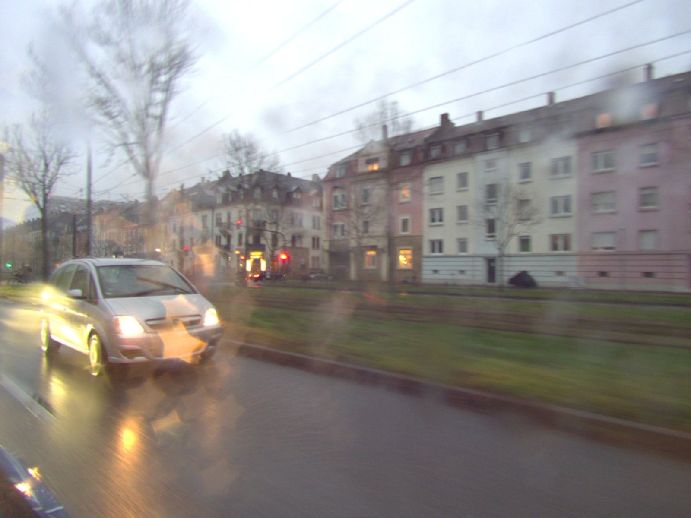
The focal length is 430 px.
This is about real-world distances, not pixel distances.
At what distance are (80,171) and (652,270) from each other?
36.1m

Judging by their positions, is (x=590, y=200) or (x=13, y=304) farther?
(x=590, y=200)

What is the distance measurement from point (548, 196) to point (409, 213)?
560 inches

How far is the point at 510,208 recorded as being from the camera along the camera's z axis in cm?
3768

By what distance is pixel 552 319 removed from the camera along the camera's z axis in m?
10.5

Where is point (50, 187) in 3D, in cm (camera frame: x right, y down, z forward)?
(-1417, -334, 2127)

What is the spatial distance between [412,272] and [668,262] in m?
22.0

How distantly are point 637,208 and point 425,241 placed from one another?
1864 centimetres

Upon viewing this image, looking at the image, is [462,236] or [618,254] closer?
[618,254]

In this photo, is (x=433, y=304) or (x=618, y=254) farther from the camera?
(x=618, y=254)

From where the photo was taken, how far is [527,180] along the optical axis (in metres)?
36.7

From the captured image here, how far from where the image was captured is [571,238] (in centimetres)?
3416

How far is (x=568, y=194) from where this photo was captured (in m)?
34.4

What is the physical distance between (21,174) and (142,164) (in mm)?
14476

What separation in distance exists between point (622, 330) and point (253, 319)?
8.03 metres

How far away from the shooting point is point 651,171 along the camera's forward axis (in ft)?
100.0

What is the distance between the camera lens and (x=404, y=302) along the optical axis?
16933 millimetres

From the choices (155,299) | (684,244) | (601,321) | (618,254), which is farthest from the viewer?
(618,254)

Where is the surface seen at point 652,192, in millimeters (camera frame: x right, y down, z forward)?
(22309, -4705, 30504)

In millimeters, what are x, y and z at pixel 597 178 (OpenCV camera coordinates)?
(19698, -6140, 32901)

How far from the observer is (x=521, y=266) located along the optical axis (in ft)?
121

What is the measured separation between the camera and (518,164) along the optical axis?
122ft

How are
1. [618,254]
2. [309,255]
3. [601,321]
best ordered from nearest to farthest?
[601,321] < [618,254] < [309,255]
